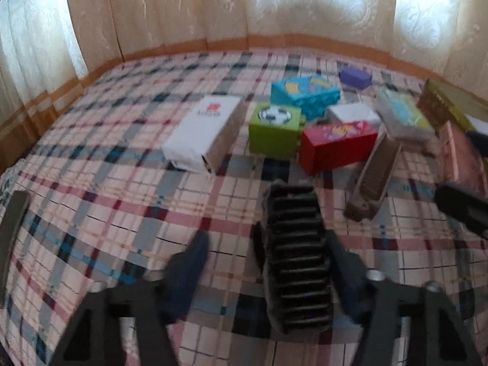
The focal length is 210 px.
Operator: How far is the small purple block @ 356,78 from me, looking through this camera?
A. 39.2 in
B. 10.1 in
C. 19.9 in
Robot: B
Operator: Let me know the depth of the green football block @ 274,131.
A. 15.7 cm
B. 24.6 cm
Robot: A
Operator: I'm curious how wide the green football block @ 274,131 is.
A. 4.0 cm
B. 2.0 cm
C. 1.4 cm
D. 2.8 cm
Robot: A
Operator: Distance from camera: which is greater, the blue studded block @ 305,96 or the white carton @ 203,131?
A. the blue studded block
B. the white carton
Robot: A
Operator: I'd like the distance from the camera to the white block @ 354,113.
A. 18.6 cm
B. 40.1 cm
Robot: A
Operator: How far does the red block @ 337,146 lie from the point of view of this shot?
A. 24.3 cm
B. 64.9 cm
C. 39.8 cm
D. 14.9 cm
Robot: D
